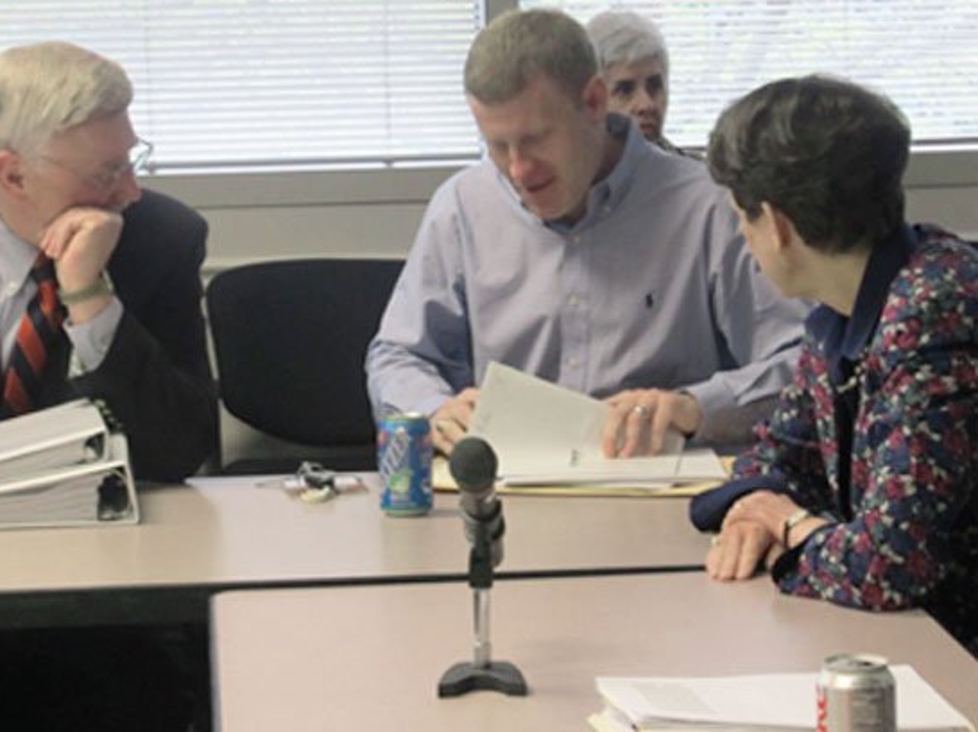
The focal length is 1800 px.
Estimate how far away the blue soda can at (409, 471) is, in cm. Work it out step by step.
Edge pixels: (406, 413), (405, 517)
Physical size across the line of sight ≈ 14.5 cm
Size in the image = sqrt((406 - 405)^2 + (517 - 413)^2) = 104 px
Distance from the camera = focal length * physical size / size in the image = 1800 * 14.5 / 104 = 251.0 cm
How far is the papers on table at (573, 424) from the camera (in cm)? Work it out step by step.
Edge pixels: (480, 387), (725, 477)
Physical size across the line of sight ≈ 39.5 cm
Size in the image = sqrt((725 - 480)^2 + (477 - 387)^2) = 261 px
Distance from the camera = focal length * physical size / size in the image = 1800 * 39.5 / 261 = 272.4 cm
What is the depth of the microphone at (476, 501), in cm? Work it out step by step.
Edge pixels: (468, 436), (494, 567)
Physical size across the line of sight ≈ 12.6 cm
Size in the image = sqrt((494 - 468)^2 + (567 - 436)^2) = 134 px
Distance from the camera = focal length * physical size / size in the image = 1800 * 12.6 / 134 = 169.3 cm
